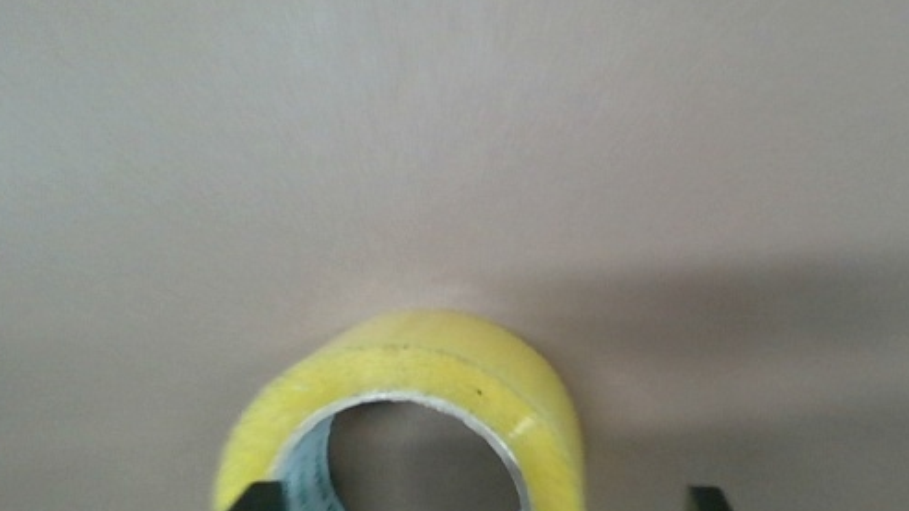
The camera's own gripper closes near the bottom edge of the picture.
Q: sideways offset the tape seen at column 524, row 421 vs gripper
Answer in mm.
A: 7mm to the right
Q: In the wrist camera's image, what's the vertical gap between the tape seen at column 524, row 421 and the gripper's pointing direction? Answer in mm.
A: 8mm up
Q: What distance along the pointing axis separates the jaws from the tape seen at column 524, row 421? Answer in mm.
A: 34mm
